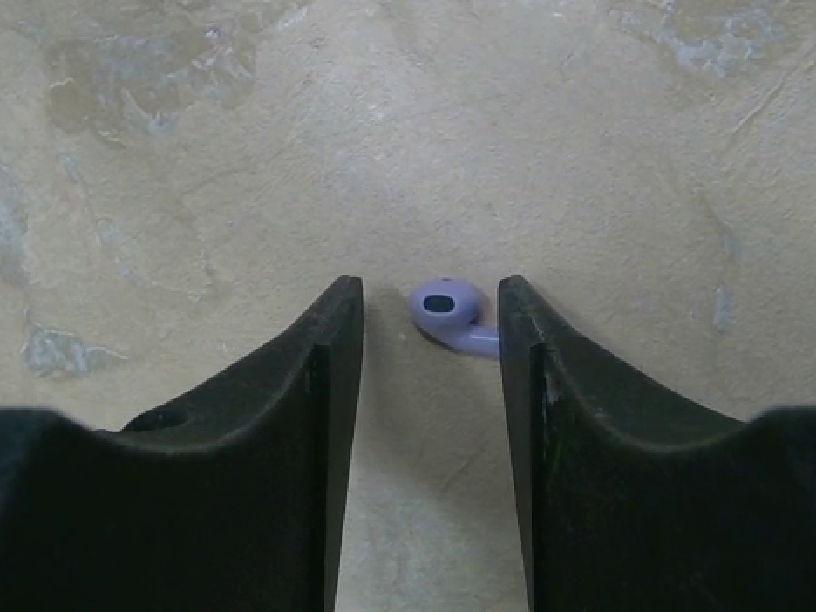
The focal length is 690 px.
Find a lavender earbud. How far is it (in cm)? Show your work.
Position in the image: (445, 304)
Endpoints: (450, 348), (463, 281)
Size in pixels = sqrt((463 - 450)^2 + (348 - 281)^2) = 68 px
Actual size ≈ 1.6 cm
Distance from the camera = focal length * actual size / size in pixels = 690 * 1.6 / 68 = 16.2 cm
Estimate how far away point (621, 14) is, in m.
0.15
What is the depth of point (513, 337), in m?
0.12
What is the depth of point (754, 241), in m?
0.15
